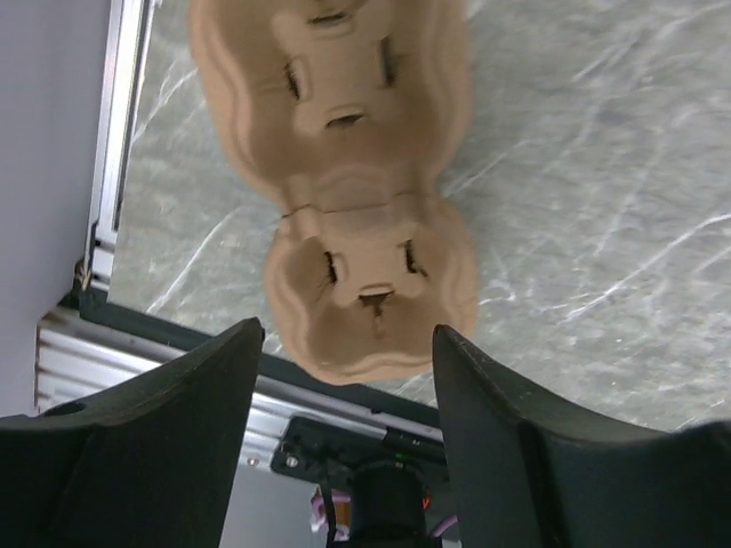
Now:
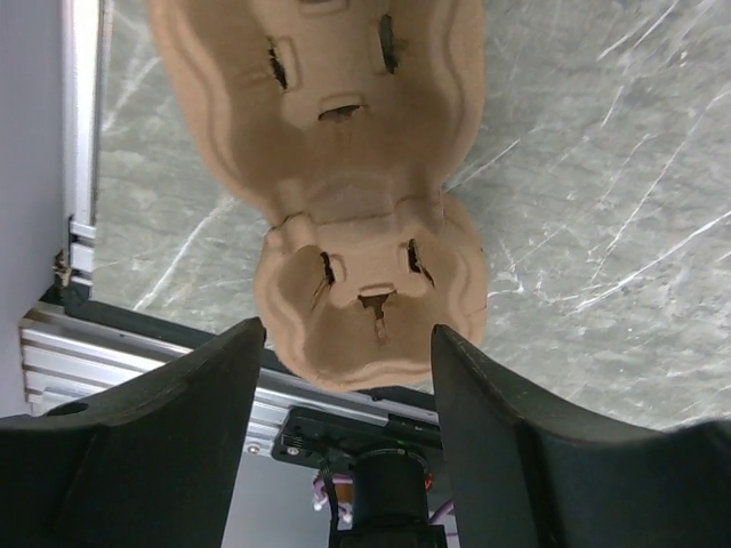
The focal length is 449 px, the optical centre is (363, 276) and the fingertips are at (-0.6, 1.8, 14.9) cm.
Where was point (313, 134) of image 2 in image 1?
[321, 138]
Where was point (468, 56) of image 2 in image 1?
[455, 64]
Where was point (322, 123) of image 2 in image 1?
[329, 130]
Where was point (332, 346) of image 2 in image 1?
[334, 340]
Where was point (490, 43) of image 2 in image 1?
[476, 67]
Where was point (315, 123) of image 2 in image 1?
[323, 130]
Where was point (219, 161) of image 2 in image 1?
[239, 155]
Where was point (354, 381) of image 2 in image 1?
[354, 373]
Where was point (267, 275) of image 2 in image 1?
[276, 261]
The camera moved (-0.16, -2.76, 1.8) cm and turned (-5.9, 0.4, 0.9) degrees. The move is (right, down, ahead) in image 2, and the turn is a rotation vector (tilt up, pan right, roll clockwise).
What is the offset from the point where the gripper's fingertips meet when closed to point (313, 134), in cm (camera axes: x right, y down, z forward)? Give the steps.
Same point in image 1: (321, 138)
Lens distortion: small
Corrected for the turn = (321, 138) rotated by (5.9, -0.4, -0.9) degrees = (314, 86)
Disparity in y = 86 − 134 = -48 px
Pixels from centre = 86 − 276 = -190 px
Depth = (focal length × move down − pixels from centre × move ahead) ÷ disparity = (449 × (-2.76) − (-190) × 1.8) ÷ (-48) = (-1239.24 − (-342)) ÷ (-48) = -897.24 ÷ (-48) = 18.7 cm
Right of the camera = (x − centre x) × depth ÷ focal length = (313 − 363) × 18.7 ÷ 449 = -2.1 cm
Down from the camera = (y − centre y) × depth ÷ focal length = (134 − 276) × 18.7 ÷ 449 = -5.9 cm
Offset = (right, down, depth) − fingertips = (-2.1, -5.9, 18.7) − (-0.6, 1.8, 14.9) = (-1.5, -7.7, 3.8) cm
Is that point where the fingertips would close? no
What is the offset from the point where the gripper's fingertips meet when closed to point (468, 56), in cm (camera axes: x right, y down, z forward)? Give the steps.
Same point in image 1: (455, 64)
Lens distortion: small
Corrected for the turn = (455, 64) rotated by (5.9, -0.4, -0.9) degrees = (453, 3)
Disparity in y = 3 − 56 = -53 px
Pixels from centre = 3 − 276 = -273 px
Depth = (focal length × move down − pixels from centre × move ahead) ÷ disparity = (449 × (-2.76) − (-273) × 1.8) ÷ (-53) = (-1239.24 − (-491.4)) ÷ (-53) = -747.84 ÷ (-53) = 14.1 cm
Right of the camera = (x − centre x) × depth ÷ focal length = (468 − 363) × 14.1 ÷ 449 = 3.3 cm
Down from the camera = (y − centre y) × depth ÷ focal length = (56 − 276) × 14.1 ÷ 449 = -6.9 cm
Offset = (right, down, depth) − fingertips = (3.3, -6.9, 14.1) − (-0.6, 1.8, 14.9) = (3.9, -8.7, -0.8) cm
Is that point where the fingertips would close? no
